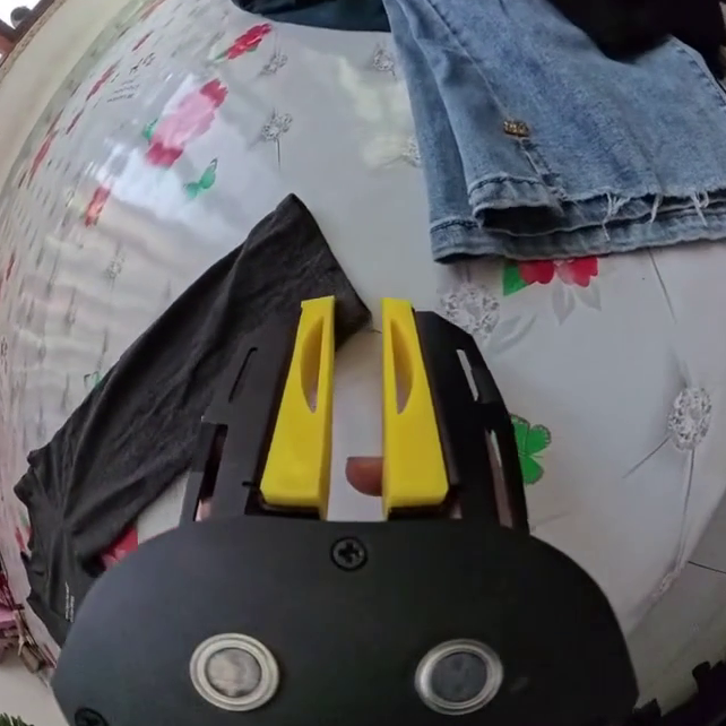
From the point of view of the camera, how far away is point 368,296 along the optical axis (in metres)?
0.232

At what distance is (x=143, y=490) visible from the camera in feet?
0.894

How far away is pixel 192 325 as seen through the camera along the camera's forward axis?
0.900 feet

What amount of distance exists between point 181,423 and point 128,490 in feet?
0.394

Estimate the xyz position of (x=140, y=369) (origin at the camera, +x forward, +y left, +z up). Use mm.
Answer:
(286, 233, -14)

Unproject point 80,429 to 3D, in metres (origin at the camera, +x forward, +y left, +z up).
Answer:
(0.317, 0.369, -0.105)

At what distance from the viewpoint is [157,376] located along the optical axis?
281mm

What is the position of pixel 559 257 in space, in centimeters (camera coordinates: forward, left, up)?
(19.3, -14.1, 6.9)

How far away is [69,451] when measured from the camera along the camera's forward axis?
320 mm

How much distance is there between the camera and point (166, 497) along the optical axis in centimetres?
27.1

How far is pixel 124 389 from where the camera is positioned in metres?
0.291

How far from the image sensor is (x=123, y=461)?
285 mm

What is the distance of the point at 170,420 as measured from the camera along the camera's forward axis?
0.888ft
